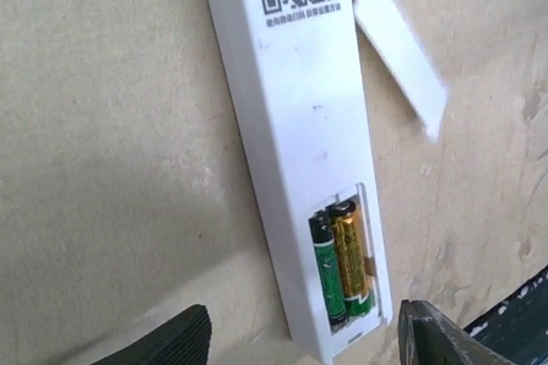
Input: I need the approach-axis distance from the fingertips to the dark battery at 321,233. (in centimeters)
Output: about 2.7 cm
